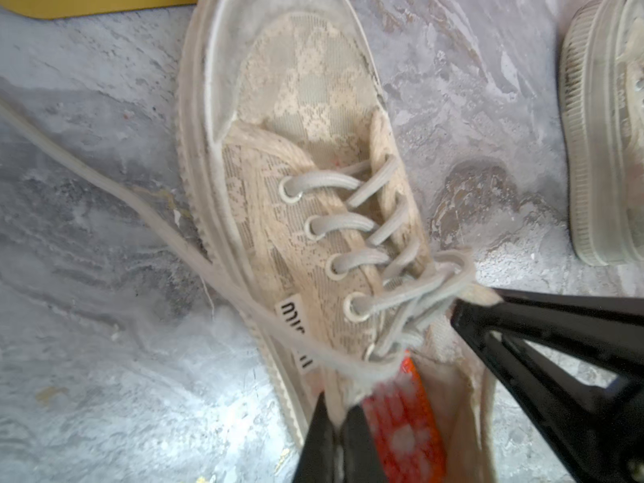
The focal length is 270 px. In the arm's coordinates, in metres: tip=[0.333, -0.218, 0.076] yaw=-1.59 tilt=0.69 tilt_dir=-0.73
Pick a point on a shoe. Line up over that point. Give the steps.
Shoe: at (635, 145)
Going straight down, the gripper lands at: (285, 349)
Gap right in the image: about 0.307 m
Gap up in the image: about 0.140 m
Image right, in the arm's axes = (cos(yaw), sin(yaw)) = (cos(-1.59), sin(-1.59)) = (-0.019, -1.000)
Image up, in the arm's axes = (-sin(yaw), cos(yaw)) = (1.000, -0.019)
Move = gap right * image right + gap up * image up = 0.307 * (-0.019, -1.000) + 0.140 * (1.000, -0.019) = (0.134, -0.310) m
New position = tip + move = (0.333, -0.218) + (0.134, -0.310) = (0.467, -0.528) m
Distance to move = sqrt(0.134^2 + (-0.310)^2) = 0.338 m
Lined up already (within 0.02 m)? 0.338 >= 0.02, so no
